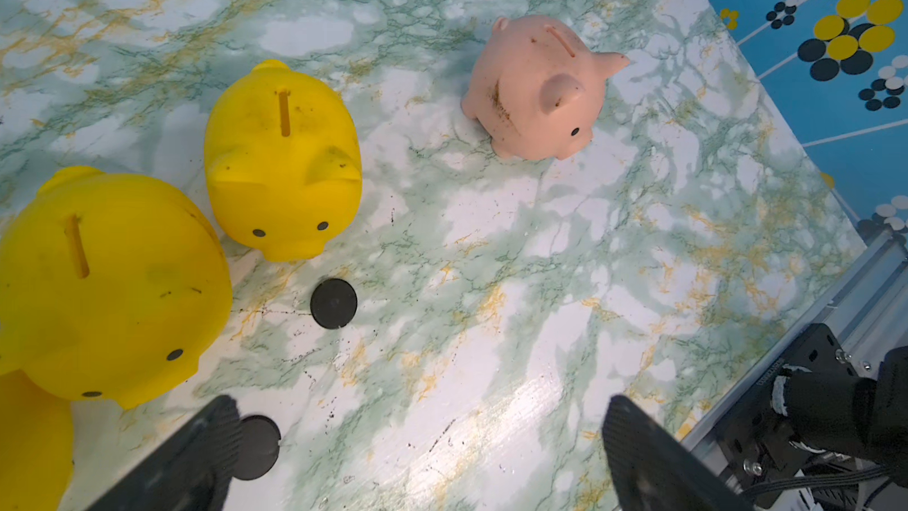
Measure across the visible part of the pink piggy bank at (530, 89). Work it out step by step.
Physical size ≈ 10.6 cm
Edge pixels: (476, 62), (595, 121)
Size in pixels = sqrt((595 - 476)^2 + (121 - 62)^2) = 133 px
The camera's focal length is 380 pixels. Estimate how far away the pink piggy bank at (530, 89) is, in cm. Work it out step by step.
Distance from the camera = focal length * physical size / size in pixels = 380 * 10.6 / 133 = 30.3 cm
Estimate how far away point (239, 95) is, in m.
0.22
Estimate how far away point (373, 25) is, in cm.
37.1
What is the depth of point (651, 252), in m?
0.39
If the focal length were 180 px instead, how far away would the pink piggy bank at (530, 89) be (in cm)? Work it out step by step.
Distance from the camera = focal length * physical size / size in pixels = 180 * 10.6 / 133 = 14.3 cm
